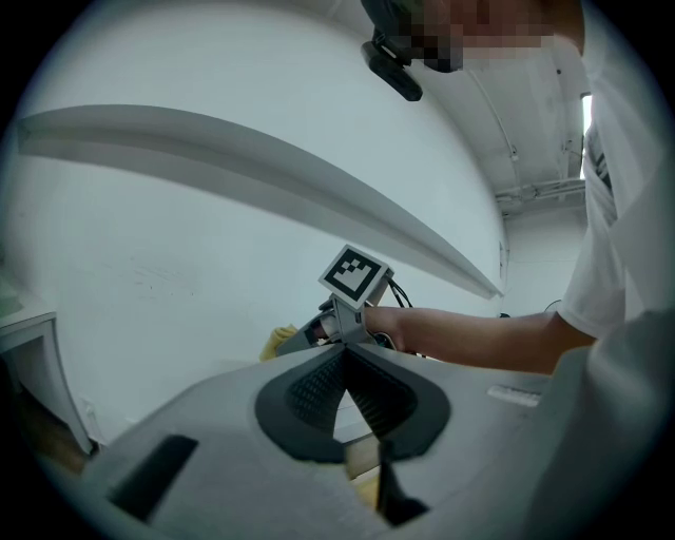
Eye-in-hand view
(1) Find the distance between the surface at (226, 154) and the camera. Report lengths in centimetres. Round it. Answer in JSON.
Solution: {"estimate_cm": 40}
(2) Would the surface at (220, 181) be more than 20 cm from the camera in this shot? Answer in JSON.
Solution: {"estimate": true}
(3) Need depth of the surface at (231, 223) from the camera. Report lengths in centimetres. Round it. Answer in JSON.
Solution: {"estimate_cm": 43}
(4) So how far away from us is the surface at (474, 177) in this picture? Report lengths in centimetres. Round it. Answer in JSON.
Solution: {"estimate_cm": 108}
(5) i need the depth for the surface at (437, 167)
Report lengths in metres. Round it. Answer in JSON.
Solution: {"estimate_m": 0.73}
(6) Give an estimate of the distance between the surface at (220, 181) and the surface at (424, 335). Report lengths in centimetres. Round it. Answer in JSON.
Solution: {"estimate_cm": 65}
